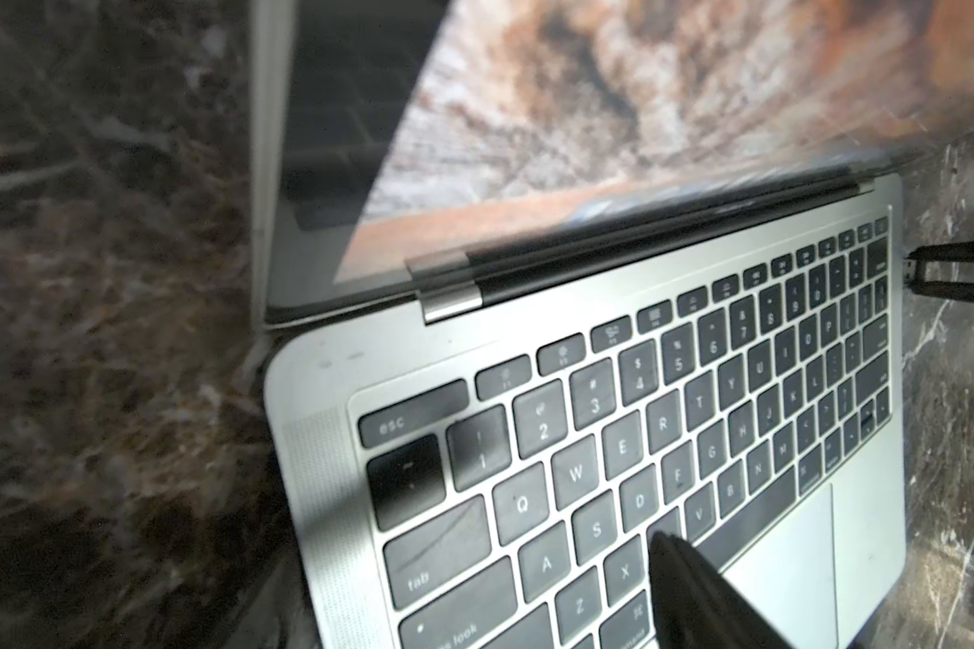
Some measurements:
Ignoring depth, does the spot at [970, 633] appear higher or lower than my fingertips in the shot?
lower
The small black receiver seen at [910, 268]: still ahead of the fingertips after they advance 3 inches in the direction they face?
yes
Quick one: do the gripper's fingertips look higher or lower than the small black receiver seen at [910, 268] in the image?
lower
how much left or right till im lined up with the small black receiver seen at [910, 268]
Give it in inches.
9.2 to the right
